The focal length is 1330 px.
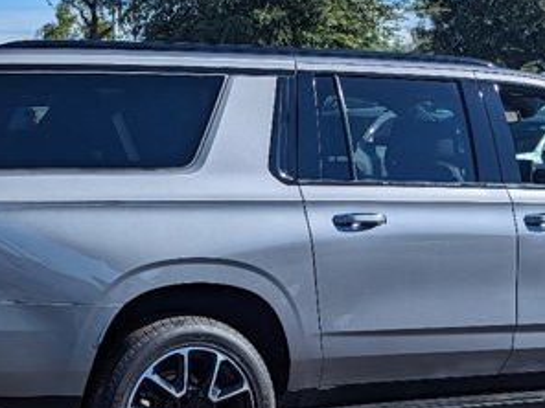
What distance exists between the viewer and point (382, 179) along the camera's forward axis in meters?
5.68

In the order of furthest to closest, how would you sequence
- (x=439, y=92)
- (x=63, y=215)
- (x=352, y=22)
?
(x=352, y=22) > (x=439, y=92) > (x=63, y=215)

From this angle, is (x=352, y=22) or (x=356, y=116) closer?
(x=356, y=116)

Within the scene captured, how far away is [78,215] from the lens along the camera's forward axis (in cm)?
501

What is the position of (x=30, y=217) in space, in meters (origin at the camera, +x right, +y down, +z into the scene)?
(-0.89, 0.05, 4.93)

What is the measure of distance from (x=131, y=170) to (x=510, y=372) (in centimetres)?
193

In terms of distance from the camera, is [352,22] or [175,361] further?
[352,22]

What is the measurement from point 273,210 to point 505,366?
1314mm

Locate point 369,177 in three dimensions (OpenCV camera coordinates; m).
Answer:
(0.41, -0.11, 5.66)

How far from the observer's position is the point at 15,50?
204 inches

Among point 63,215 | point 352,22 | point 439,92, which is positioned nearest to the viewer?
point 63,215

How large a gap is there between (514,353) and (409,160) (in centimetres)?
97

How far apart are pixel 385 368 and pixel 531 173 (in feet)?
3.94

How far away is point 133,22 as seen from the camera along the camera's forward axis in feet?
64.6

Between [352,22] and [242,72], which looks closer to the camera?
[242,72]

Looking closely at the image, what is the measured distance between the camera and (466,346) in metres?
5.70

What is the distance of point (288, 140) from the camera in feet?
18.2

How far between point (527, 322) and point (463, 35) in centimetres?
2368

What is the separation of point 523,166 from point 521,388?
101 centimetres

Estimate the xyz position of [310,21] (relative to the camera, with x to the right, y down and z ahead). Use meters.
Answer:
(0.52, -2.50, 18.32)

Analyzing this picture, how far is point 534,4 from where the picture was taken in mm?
28610

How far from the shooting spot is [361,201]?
218 inches

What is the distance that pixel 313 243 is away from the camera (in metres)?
5.39
